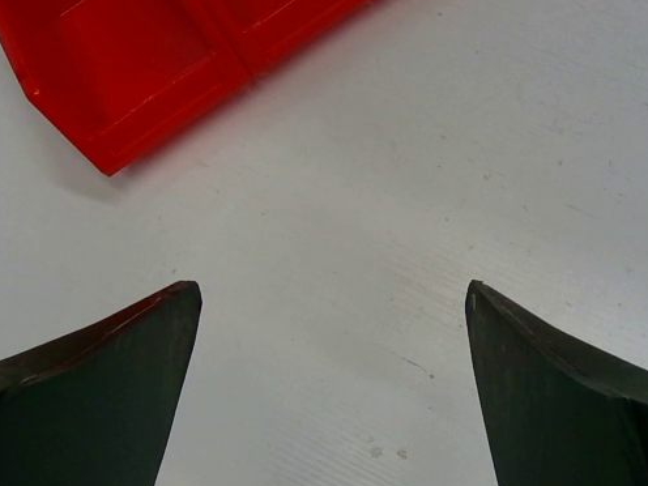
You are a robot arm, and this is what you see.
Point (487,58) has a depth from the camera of 0.347 m.
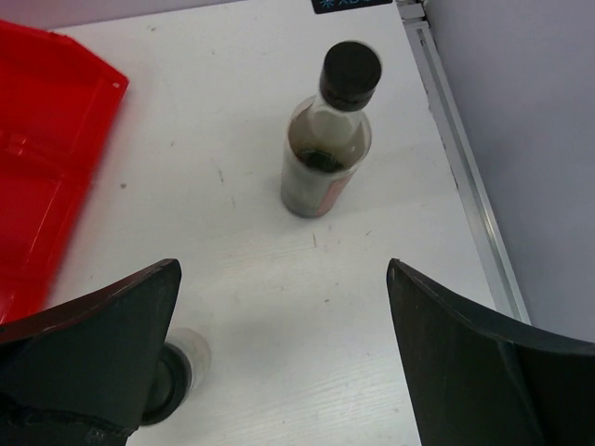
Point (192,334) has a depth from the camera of 0.393 m.
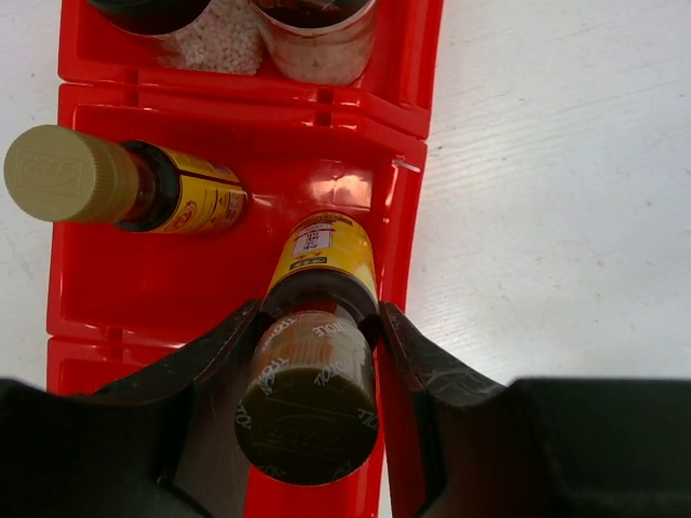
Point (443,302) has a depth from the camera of 0.278 m.
